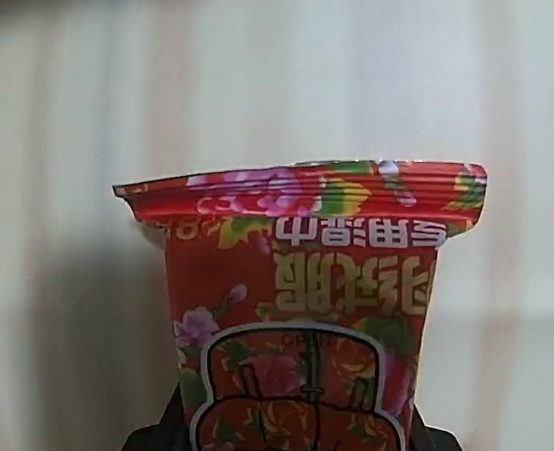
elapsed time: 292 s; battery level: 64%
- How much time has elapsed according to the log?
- 292 seconds
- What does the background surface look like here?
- It is a whitish surface with faint pinkish and grayish stripes.
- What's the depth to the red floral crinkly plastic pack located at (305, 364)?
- Approximately 85 mm.
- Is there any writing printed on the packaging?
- Yes, there are Chinese characters printed on it.
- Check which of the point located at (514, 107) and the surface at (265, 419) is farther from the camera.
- The point located at (514, 107).
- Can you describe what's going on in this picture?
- A shiny red packet with colorful flowers and Chinese characters sits at the bottom center, with the lettering upside down. It has an outlined jacket-like shape printed on the front. Dark gripper tips show at the bottom edge, and the background is pale with soft stripes.
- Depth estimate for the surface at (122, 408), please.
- Approximately 147 mm.
